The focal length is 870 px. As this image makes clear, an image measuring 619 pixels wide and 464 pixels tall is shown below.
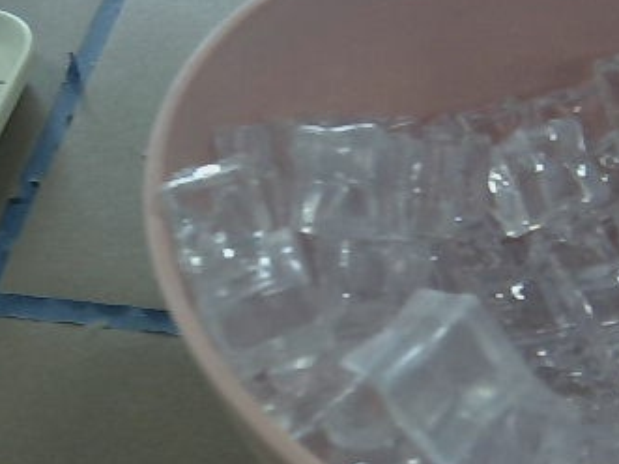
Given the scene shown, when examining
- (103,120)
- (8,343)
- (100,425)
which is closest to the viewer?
(100,425)

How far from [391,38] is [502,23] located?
0.110 ft

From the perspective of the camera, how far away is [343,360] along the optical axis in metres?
0.180

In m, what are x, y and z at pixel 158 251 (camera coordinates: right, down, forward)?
(-0.029, 0.004, 0.164)

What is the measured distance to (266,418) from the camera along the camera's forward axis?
0.137 metres

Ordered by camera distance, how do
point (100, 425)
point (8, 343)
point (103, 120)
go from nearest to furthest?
point (100, 425) → point (8, 343) → point (103, 120)

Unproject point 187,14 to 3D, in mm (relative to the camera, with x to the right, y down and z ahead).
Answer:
(-56, -99, 403)

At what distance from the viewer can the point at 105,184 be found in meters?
0.324

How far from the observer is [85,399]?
25.7cm

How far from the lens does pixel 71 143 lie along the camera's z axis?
13.43 inches

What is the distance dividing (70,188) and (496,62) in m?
0.158

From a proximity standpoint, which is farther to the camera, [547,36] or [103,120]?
[103,120]

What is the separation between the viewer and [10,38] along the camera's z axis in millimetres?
377

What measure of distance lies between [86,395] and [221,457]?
48mm

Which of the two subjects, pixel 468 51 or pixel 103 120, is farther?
pixel 103 120

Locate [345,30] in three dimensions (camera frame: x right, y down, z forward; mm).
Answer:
(9, -55, 247)

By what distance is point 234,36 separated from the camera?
222 mm

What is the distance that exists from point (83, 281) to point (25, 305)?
0.021 meters

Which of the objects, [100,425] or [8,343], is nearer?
[100,425]

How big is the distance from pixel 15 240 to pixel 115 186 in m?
0.042

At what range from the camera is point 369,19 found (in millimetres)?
250

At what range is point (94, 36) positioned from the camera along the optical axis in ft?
1.291

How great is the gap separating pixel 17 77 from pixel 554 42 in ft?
0.680
